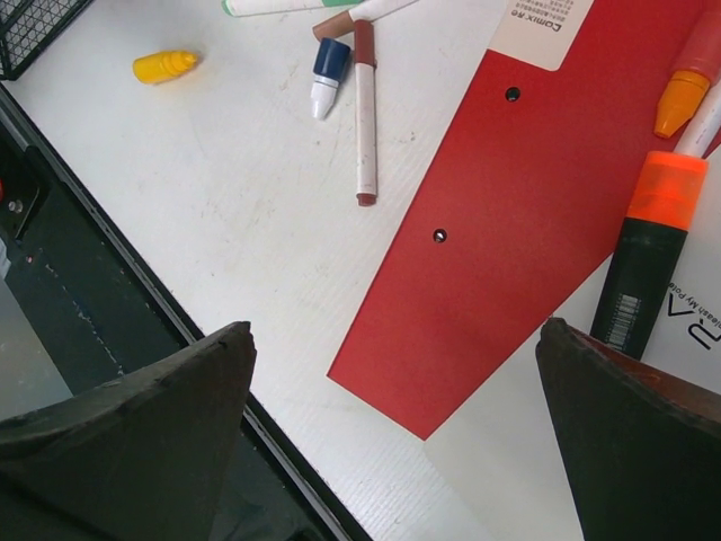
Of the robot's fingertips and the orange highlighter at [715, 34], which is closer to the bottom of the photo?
The robot's fingertips.

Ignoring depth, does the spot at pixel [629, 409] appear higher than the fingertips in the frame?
No.

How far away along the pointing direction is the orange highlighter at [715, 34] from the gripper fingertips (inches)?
5.3 in.

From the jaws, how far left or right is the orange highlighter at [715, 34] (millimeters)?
Right 140 mm.

